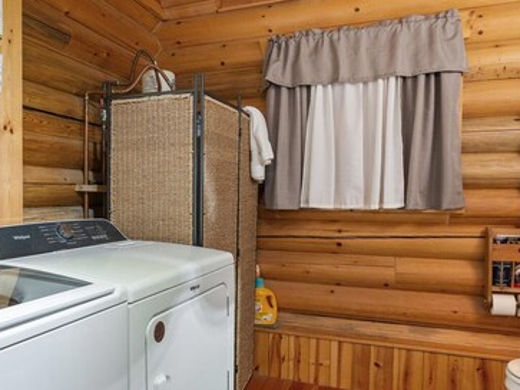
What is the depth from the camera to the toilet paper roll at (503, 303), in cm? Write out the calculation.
Opposite edges: (491, 304), (517, 304)
Physical size parallel to the image plane ~ 13.8 cm
Size in the image = 517 - 491 = 26 px
Focal length ~ 430 px
Distance = focal length * physical size / size in the image = 430 * 13.8 / 26 = 228.2 cm
